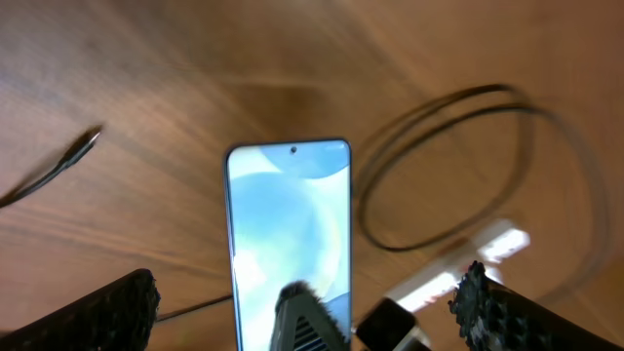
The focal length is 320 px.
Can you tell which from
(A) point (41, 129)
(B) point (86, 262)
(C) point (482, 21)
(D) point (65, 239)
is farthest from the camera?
(B) point (86, 262)

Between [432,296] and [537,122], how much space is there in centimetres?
28.2

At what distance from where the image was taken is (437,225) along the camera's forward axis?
394mm

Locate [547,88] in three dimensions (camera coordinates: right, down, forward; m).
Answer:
(0.216, -0.081, 0.289)

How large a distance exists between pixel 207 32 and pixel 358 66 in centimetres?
10.4

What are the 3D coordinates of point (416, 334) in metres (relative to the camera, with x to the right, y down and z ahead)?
(0.076, 0.116, 0.229)

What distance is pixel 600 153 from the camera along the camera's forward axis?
0.380 meters

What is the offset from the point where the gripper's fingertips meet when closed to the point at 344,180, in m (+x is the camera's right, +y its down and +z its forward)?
(0.019, -0.031, 0.084)

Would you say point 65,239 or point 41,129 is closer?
point 41,129

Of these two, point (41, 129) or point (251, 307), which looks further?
point (41, 129)

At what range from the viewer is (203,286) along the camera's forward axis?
13.93 inches

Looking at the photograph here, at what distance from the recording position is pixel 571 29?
25.4cm

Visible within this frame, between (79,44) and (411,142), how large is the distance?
25.4 centimetres

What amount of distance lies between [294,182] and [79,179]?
0.176 meters

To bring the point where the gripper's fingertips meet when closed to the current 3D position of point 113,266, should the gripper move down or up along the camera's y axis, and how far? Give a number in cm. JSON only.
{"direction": "down", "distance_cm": 5.3}

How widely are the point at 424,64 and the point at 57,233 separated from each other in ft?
1.067

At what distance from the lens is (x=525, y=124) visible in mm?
313

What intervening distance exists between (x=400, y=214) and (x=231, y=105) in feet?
0.740

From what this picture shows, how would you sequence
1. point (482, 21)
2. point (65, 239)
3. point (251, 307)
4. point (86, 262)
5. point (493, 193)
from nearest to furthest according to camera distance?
point (251, 307), point (482, 21), point (65, 239), point (86, 262), point (493, 193)

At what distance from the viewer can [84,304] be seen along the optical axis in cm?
6.9

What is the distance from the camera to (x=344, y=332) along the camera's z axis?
202mm

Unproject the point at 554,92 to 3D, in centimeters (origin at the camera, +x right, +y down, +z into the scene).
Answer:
(22.7, -7.9, 29.5)

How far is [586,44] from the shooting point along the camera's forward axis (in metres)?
0.268

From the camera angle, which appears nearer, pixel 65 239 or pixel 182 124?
pixel 182 124

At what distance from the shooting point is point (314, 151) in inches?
6.50

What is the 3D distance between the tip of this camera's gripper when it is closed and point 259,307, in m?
0.093

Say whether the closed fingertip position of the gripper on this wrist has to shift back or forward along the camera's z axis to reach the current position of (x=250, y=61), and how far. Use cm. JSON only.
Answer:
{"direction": "forward", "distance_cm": 11.2}
